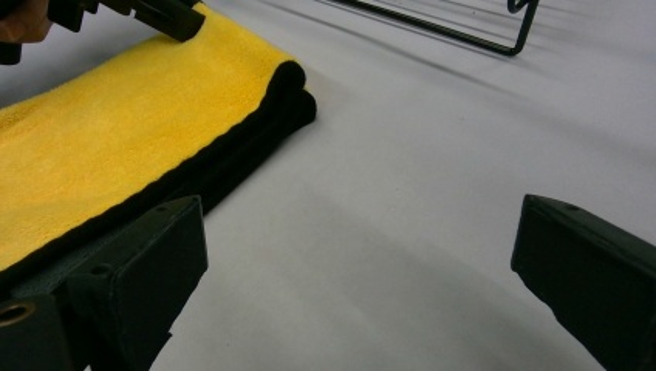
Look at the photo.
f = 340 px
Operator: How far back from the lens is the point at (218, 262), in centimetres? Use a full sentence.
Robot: In this image, the depth of the point at (218, 262) is roughly 14.9 centimetres.
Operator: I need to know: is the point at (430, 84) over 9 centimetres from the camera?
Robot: yes
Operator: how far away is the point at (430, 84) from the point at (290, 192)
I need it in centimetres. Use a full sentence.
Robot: As the crow flies, the point at (290, 192) to the point at (430, 84) is 9.8 centimetres.
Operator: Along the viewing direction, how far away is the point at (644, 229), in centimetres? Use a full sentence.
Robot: The distance between the camera and the point at (644, 229) comes out to 12.3 centimetres.
